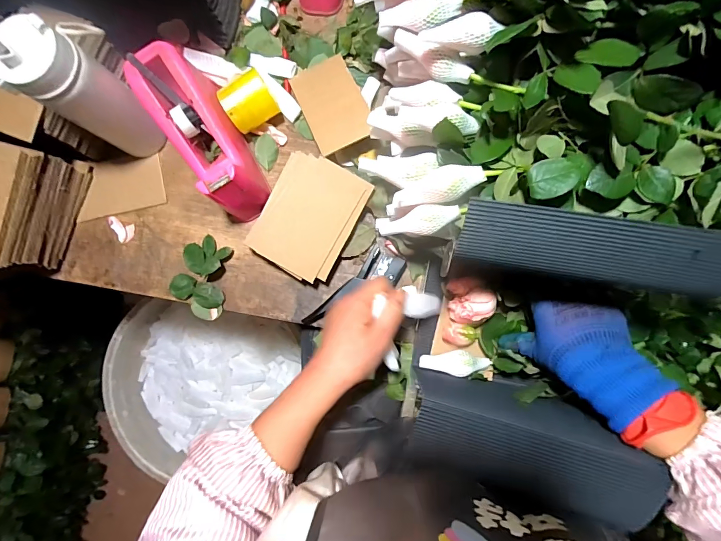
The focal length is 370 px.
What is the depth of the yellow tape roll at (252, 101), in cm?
47.8
